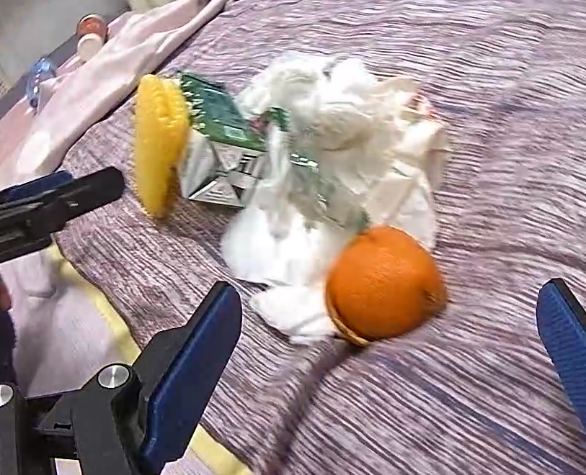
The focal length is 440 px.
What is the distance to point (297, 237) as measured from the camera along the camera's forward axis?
25.1 centimetres

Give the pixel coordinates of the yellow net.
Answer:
(163, 139)

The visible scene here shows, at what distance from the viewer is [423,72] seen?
0.907 feet

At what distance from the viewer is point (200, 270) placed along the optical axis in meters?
0.286

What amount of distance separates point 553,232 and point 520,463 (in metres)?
0.098

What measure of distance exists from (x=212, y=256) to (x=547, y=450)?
0.749 ft

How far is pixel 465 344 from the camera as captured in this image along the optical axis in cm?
15.4

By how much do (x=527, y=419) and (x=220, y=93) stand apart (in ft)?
0.884

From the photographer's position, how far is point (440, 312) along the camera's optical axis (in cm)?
19.0

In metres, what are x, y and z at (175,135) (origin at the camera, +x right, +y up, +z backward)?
(-0.076, 0.061, -0.269)

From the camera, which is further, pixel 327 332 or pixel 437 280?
pixel 327 332

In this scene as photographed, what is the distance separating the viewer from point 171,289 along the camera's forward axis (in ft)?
0.876

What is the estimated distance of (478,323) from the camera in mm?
158

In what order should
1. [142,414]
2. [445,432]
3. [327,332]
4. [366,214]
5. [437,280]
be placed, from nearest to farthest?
1. [142,414]
2. [445,432]
3. [437,280]
4. [327,332]
5. [366,214]

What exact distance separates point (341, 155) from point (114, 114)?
44.3 centimetres

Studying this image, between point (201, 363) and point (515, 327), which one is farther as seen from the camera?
point (515, 327)

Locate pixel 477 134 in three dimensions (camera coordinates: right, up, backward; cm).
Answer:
(10.1, 5.6, -22.5)

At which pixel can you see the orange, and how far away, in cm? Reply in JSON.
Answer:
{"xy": [385, 283], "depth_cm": 19.1}

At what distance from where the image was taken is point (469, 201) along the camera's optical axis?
21.8cm
